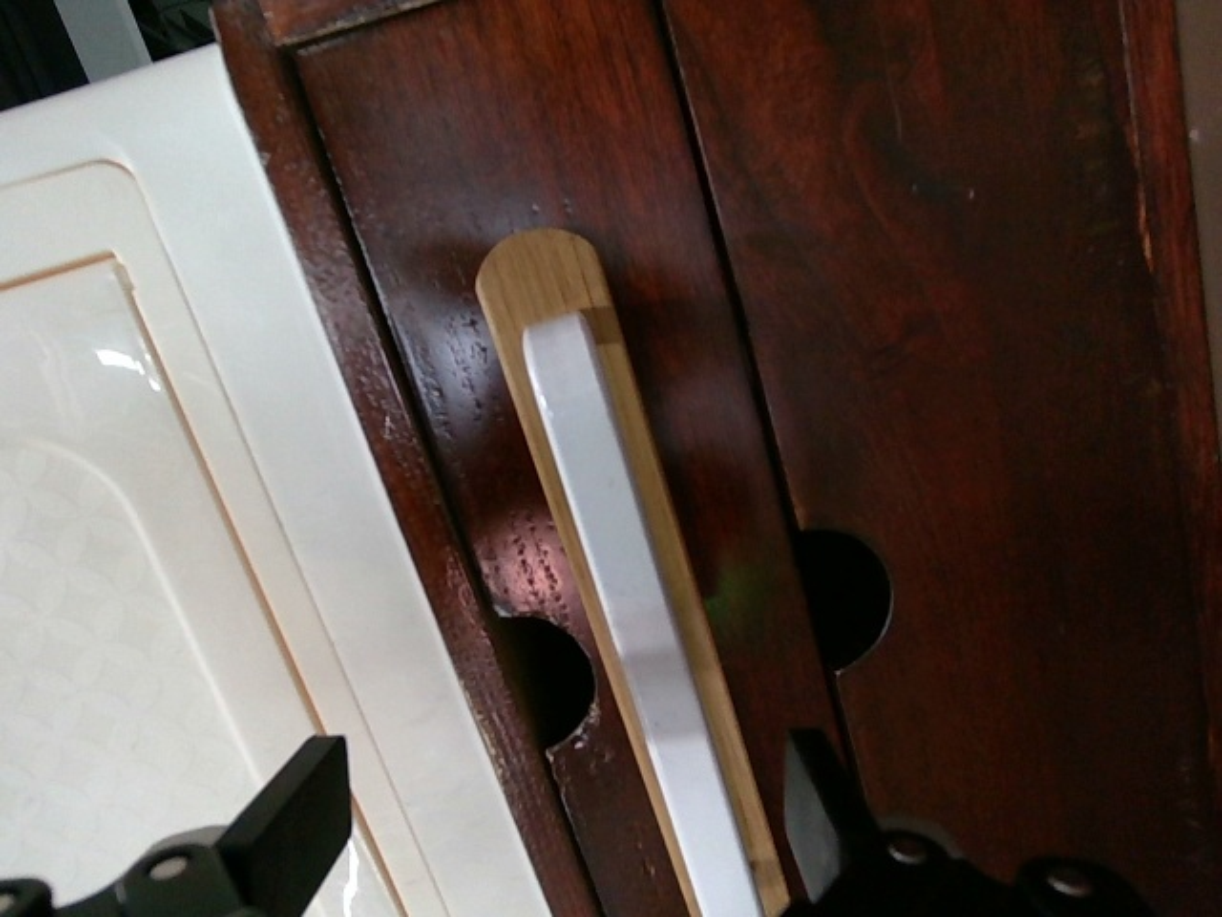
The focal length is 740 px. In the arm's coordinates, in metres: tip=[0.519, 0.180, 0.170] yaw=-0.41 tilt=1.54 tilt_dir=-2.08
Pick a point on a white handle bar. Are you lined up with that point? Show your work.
White handle bar: at (613, 554)
Where the gripper would land if lowered vertically: (644, 682)
Error right in the image ≈ -0.030 m
Error up in the image ≈ 0.006 m
Image right, in the arm's axes = (cos(yaw), sin(yaw)) = (cos(-0.41), sin(-0.41)) = (0.917, -0.399)
Image up, in the arm's axes = (-sin(yaw), cos(yaw)) = (0.399, 0.917)
Move = error right · image right + error up · image up = -0.030 · (0.917, -0.399) + 0.006 · (0.399, 0.917) = (-0.025, 0.017) m
New position = tip + move = (0.519, 0.180) + (-0.025, 0.017) = (0.494, 0.197) m
Length of the move = √((-0.025)² + 0.017²) = 0.030 m
Lined up (within 0.02 m)? 0.030 ≥ 0.02, so no
